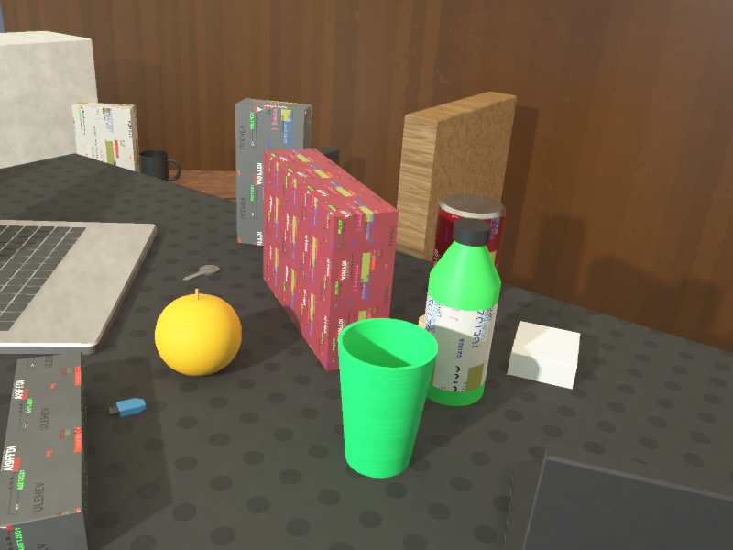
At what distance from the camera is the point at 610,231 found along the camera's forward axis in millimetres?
2574

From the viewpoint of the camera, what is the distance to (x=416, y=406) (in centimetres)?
48.0

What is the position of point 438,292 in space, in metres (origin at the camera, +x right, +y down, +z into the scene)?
(0.059, 0.015, 0.559)

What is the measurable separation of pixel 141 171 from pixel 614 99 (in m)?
1.628

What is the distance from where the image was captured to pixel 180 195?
104.2 centimetres

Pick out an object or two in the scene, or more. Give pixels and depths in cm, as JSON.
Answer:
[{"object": "key", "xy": [203, 271], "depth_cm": 79.7}, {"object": "box", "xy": [544, 355], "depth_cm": 63.1}, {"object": "cup", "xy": [383, 391], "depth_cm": 46.1}, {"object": "bottle", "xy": [462, 314], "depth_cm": 55.5}]

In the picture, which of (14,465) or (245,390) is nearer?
(14,465)

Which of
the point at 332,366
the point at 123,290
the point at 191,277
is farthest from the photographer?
the point at 191,277

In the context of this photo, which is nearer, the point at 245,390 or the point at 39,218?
the point at 245,390

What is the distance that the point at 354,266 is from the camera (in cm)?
59.1

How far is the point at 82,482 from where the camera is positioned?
0.432 meters

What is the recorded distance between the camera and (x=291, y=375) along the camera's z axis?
61.8 cm

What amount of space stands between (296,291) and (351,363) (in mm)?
234

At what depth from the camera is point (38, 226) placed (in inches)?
33.95

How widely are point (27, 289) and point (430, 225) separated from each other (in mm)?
1356

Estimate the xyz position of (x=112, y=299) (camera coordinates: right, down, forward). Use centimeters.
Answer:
(-26.1, 2.5, 70.2)

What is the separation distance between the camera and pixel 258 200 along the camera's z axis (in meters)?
0.860

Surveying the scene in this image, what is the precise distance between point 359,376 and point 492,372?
0.222 m
